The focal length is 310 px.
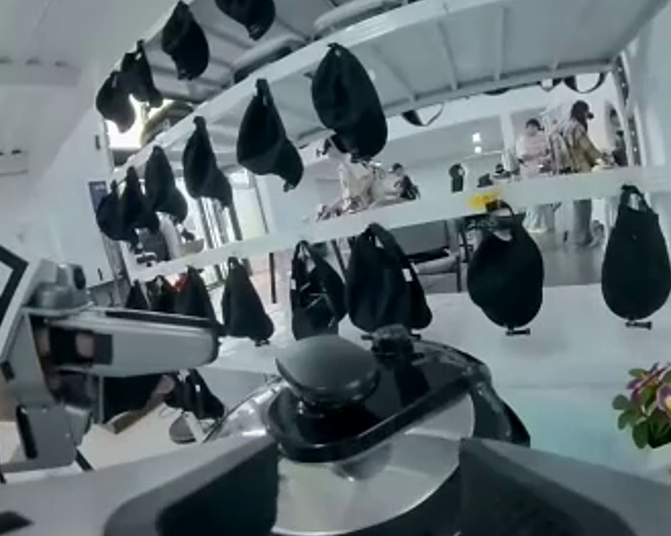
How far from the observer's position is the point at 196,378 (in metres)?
1.172

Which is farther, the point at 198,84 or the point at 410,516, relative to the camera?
the point at 198,84

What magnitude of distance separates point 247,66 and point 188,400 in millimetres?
1288

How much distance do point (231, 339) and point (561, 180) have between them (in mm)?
1069

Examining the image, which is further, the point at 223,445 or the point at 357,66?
the point at 357,66

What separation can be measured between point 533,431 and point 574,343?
14.60 inches

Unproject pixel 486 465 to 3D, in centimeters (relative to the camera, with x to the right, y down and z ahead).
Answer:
(3.8, 5.1, 6.4)

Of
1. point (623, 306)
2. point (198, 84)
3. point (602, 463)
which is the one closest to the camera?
point (602, 463)

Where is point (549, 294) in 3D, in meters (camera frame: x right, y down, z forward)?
(0.778, 0.087, 0.960)

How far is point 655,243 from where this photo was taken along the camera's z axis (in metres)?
0.367

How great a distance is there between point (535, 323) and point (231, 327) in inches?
35.10

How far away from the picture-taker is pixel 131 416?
1.986 m

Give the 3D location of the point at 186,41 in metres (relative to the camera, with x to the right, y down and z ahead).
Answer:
(-0.447, -0.665, 0.770)

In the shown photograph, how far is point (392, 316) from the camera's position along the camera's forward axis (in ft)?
2.068

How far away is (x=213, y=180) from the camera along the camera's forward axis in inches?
32.41

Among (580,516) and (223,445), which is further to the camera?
(223,445)

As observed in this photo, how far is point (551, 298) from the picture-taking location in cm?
91.5

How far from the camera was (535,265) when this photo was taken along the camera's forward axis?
0.498 meters

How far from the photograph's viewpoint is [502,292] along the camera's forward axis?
53.5cm

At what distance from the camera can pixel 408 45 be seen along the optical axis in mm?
653

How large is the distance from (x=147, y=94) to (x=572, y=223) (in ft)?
12.540

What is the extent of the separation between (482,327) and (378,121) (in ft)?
2.129

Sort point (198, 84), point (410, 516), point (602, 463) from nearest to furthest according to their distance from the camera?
point (410, 516) → point (602, 463) → point (198, 84)
